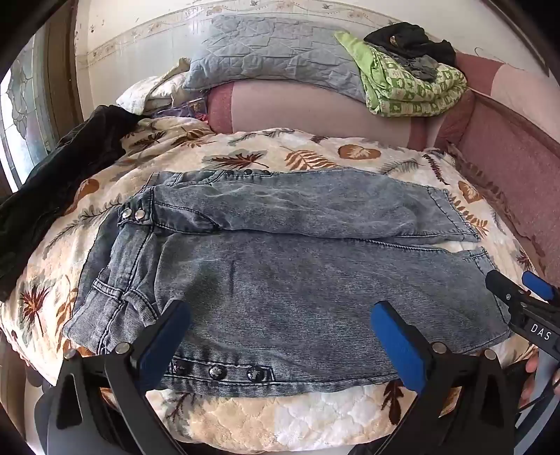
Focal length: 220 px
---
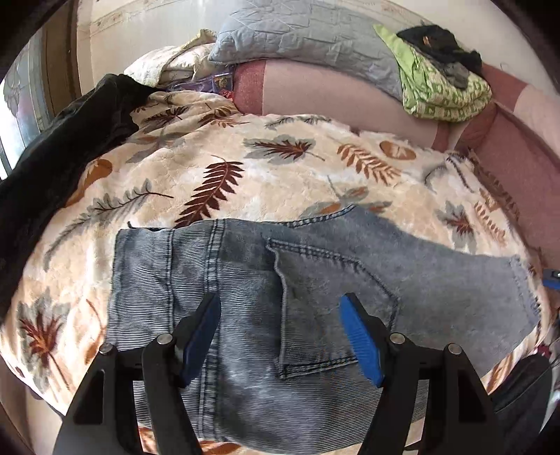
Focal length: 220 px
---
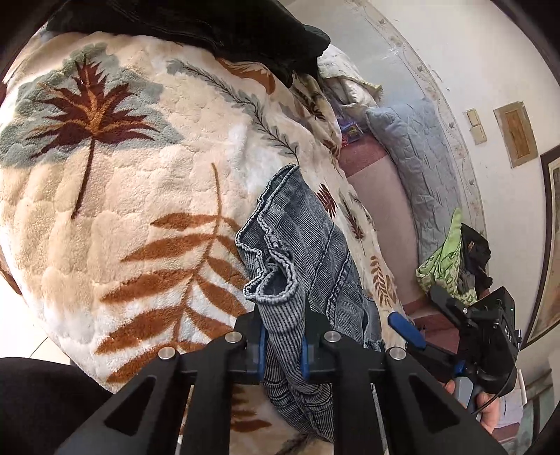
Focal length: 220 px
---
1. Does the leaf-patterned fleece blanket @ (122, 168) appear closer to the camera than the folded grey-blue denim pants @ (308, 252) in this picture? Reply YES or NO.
YES
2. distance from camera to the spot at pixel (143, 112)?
10.5 centimeters
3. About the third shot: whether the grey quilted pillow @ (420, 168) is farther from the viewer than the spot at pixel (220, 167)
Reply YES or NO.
YES
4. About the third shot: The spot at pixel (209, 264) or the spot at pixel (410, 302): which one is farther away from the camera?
the spot at pixel (410, 302)
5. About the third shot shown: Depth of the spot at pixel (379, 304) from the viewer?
45.4 centimeters
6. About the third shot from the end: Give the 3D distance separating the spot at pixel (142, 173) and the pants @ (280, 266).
35.5 centimeters
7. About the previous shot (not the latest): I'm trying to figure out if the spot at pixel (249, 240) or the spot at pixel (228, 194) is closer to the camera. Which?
the spot at pixel (249, 240)
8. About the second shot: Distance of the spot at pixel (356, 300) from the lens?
10.2 centimeters
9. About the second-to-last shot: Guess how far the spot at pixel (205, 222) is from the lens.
19.0 centimeters
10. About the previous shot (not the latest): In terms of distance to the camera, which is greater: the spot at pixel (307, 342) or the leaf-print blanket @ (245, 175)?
the leaf-print blanket @ (245, 175)
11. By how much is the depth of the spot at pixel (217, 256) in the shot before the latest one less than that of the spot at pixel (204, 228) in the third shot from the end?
9.3 centimeters
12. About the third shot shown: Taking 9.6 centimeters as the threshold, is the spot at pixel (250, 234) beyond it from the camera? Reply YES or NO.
YES
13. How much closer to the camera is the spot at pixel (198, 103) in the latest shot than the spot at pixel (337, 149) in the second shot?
25.7 centimeters
